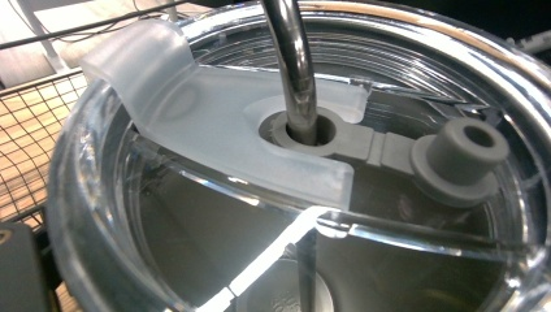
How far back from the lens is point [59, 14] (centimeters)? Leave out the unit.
146.3
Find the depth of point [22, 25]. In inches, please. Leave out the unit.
60.7
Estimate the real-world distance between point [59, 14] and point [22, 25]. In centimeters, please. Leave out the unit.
26.9
